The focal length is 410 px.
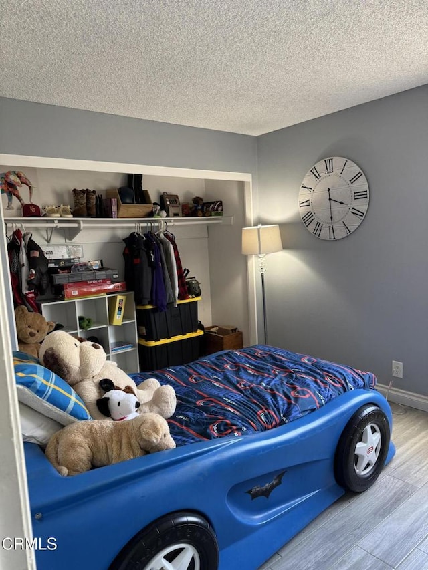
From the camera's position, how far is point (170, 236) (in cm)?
427

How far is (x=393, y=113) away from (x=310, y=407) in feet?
7.66

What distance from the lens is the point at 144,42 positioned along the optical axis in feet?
6.70

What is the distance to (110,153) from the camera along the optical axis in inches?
128

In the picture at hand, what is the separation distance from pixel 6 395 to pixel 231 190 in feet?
14.0

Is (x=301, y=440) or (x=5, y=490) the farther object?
(x=301, y=440)

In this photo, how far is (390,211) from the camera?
10.4 feet

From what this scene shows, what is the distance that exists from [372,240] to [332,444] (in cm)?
188

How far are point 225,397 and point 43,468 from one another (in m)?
1.00

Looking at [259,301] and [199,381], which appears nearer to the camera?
[199,381]

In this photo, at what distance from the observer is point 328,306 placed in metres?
3.72

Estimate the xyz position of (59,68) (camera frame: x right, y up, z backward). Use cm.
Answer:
(-88, 124, -232)

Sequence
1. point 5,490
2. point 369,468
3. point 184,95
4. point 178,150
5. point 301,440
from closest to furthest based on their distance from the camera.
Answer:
point 5,490
point 301,440
point 369,468
point 184,95
point 178,150

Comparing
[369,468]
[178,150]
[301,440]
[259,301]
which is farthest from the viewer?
[259,301]

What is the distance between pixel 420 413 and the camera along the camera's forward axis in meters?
3.07

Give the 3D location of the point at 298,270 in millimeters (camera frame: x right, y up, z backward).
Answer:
(823, 143, -3949)

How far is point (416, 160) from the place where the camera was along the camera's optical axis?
2.97 metres

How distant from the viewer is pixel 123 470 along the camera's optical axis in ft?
4.51

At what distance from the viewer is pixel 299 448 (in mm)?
1842

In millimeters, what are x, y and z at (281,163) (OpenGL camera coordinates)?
(660, 1196, -3988)

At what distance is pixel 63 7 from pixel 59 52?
458 mm

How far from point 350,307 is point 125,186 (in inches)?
100
